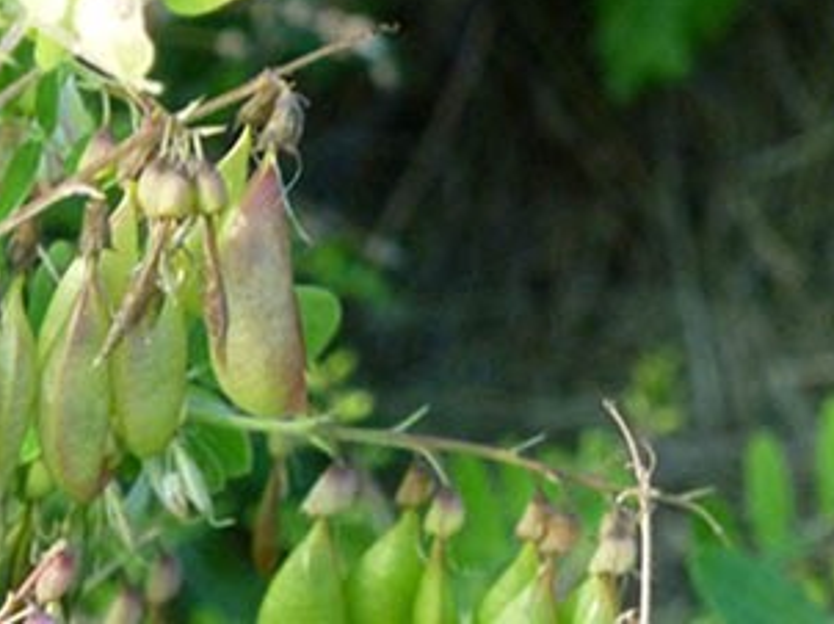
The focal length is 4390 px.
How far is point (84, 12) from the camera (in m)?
0.366
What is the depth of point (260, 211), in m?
0.407
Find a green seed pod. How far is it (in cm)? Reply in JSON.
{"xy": [258, 305], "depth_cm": 40.8}
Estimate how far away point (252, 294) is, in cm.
40.8
